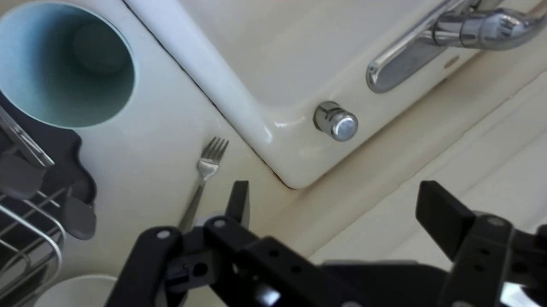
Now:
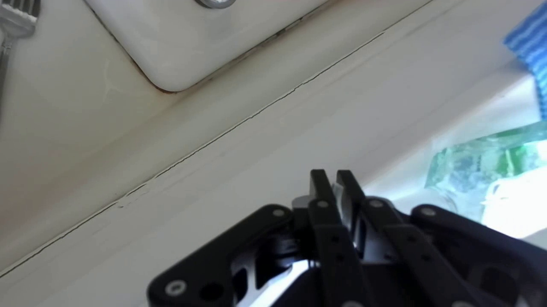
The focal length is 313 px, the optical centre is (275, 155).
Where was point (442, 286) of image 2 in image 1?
on the gripper
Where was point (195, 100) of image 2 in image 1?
[319, 195]
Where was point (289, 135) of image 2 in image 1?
[409, 231]
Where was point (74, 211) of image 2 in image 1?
hidden
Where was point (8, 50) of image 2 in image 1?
[202, 184]
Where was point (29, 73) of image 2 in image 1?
[212, 195]
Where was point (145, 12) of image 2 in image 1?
[285, 143]
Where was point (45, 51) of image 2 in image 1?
[222, 179]
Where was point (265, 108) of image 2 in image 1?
[377, 202]
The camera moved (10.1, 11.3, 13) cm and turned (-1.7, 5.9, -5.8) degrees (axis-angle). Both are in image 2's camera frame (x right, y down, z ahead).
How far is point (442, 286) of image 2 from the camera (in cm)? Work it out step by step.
Same point in image 1: it moves with the camera, so can't triangulate
Estimated depth ≈ 7.5 cm
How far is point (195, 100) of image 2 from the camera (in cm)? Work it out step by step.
Same point in image 1: (319, 195)
Lens distortion: small
Corrected for the turn = (319, 195) rotated by (1.7, -5.9, 5.8) degrees = (283, 188)
Disparity in x = 283 - 195 = 88 px
Pixels from centre = 283 - 275 = 8 px
Depth = (focal length · move right - pixels from centre · move ahead) / disparity = (313 · 10.1 - 8 · 13) / 88 = (3161.3 - 104) / 88 = 3057.3 / 88 = 34.7 cm
